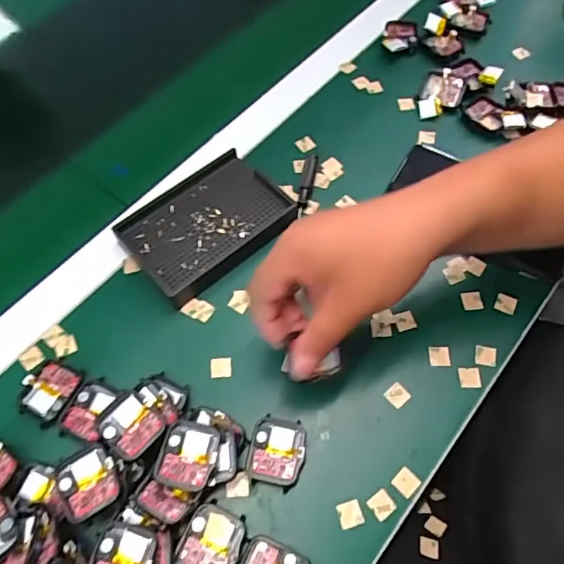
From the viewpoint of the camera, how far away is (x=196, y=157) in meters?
0.512

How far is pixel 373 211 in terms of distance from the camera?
0.979 ft

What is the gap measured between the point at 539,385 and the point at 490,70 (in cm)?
33.6

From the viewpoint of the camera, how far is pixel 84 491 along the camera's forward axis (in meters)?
0.331

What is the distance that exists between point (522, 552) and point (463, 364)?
132mm

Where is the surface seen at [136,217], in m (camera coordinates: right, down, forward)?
(-0.127, -0.056, 0.441)

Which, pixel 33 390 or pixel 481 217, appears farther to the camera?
pixel 33 390

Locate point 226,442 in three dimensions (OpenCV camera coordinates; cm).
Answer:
(-3.9, 11.2, 35.2)

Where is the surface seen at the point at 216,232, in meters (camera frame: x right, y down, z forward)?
(-0.057, -0.043, 0.437)

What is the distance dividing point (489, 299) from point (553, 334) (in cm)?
5.5

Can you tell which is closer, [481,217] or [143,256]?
[481,217]

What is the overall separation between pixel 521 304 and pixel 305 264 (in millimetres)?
213

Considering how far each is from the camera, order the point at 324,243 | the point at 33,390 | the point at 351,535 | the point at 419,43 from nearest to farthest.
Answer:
the point at 324,243, the point at 351,535, the point at 33,390, the point at 419,43

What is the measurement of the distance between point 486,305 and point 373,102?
0.251m

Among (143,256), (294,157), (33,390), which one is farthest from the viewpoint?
(294,157)

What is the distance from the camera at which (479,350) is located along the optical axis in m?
0.397

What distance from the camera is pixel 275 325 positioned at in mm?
336

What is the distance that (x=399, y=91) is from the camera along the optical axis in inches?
20.97

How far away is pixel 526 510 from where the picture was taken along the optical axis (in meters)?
0.322

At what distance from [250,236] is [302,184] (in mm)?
80

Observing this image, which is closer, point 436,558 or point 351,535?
point 351,535

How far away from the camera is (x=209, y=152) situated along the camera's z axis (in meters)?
0.521

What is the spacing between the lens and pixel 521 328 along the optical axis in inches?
15.90
